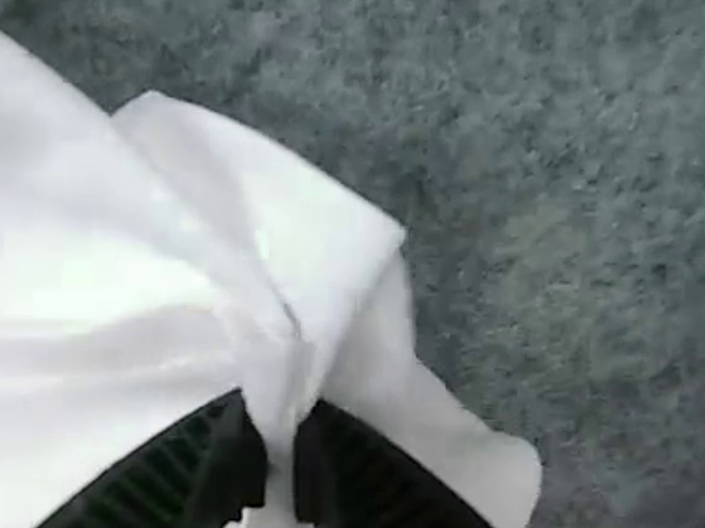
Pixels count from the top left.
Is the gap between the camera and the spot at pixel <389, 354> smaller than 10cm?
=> no
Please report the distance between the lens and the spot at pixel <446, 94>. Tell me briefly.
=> The depth at the spot at pixel <446, 94> is 13.0cm.
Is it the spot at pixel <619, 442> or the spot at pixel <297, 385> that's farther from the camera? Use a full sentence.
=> Between the spot at pixel <619, 442> and the spot at pixel <297, 385>, the object deeper in the scene is the spot at pixel <619, 442>.
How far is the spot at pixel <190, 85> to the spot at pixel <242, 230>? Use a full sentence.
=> distance from the spot at pixel <190, 85> to the spot at pixel <242, 230> is roughly 2.4cm
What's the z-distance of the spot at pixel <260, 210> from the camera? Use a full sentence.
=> Looking through the camera, the spot at pixel <260, 210> is about 12.9cm away.
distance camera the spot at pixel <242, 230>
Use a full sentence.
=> From where the picture was taken, the spot at pixel <242, 230> is about 13.0cm away.
